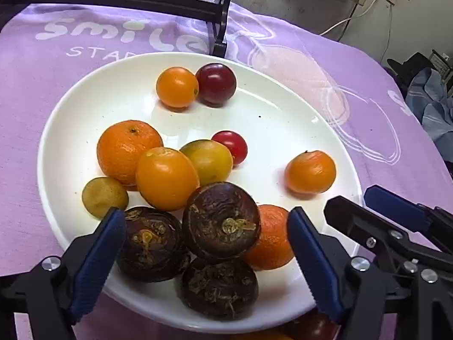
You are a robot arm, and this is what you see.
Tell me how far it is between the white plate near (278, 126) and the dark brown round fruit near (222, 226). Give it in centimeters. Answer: 17.0 centimeters.
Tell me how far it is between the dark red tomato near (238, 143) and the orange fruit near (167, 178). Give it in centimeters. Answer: 8.4 centimeters.
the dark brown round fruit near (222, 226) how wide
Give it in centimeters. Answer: 4.0 centimeters.
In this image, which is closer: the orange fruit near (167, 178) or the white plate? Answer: The orange fruit.
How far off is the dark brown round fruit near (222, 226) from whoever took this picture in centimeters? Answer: 12.6 centimeters.
